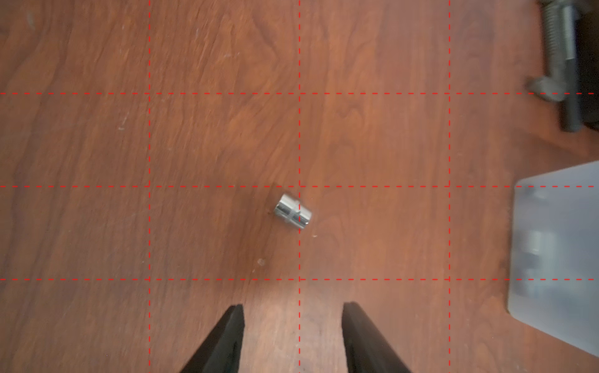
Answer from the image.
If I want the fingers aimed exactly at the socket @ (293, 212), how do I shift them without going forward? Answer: Left 0.2 centimeters and up 1.0 centimeters.
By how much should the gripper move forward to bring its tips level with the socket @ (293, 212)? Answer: ~6.1 centimeters.
